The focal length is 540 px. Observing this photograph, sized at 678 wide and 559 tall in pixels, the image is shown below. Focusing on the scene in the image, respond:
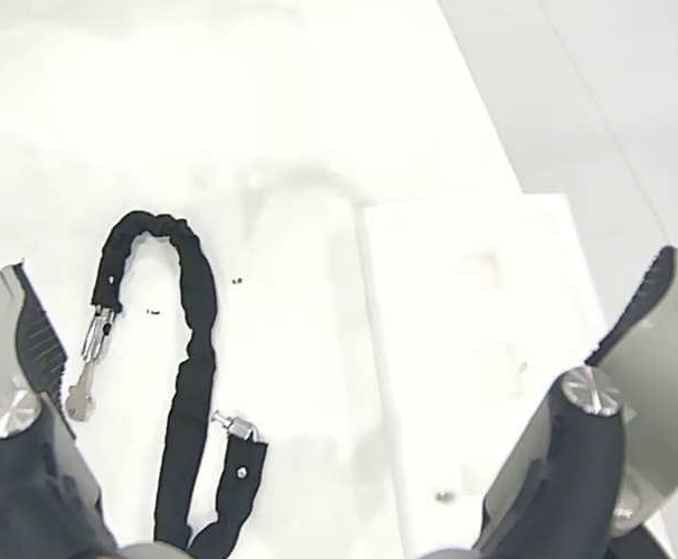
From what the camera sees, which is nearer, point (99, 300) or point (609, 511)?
point (609, 511)

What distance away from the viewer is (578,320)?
489mm

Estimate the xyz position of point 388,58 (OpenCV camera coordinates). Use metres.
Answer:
(0.053, -0.251, 0.599)

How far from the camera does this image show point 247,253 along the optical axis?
1.687 ft

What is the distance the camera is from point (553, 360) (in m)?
0.479

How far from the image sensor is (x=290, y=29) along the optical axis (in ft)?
1.964

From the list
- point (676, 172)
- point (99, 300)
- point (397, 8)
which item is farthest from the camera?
point (676, 172)

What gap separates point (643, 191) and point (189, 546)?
1288 mm

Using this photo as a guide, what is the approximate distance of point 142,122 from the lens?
1.785 feet

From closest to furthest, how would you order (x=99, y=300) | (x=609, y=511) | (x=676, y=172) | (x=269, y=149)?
(x=609, y=511) < (x=99, y=300) < (x=269, y=149) < (x=676, y=172)

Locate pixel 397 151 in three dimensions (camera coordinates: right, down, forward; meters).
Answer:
(0.058, -0.134, 0.564)

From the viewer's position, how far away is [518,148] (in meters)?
1.294

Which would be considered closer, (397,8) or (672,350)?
(672,350)

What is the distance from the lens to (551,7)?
4.763 feet

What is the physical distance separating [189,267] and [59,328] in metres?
0.127

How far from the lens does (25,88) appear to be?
0.541 meters

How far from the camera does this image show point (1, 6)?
56.9 cm

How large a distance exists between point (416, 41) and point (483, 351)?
367mm

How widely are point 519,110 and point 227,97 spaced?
38.68 inches

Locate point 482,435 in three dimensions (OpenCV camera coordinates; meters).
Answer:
(0.116, 0.131, 0.456)

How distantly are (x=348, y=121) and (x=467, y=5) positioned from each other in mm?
1084
